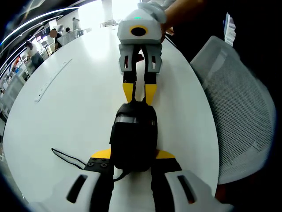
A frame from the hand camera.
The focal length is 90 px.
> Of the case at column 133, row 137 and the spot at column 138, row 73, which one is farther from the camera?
It's the spot at column 138, row 73.
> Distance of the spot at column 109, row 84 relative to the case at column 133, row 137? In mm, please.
It's about 189 millimeters.
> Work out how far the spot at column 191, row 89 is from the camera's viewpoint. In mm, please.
It's roughly 231 millimeters from the lens.
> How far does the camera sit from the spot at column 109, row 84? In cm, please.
About 23.2 centimeters from the camera.
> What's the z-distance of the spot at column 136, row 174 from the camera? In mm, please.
122 millimeters or so.
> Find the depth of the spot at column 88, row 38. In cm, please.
About 64.1 centimeters.
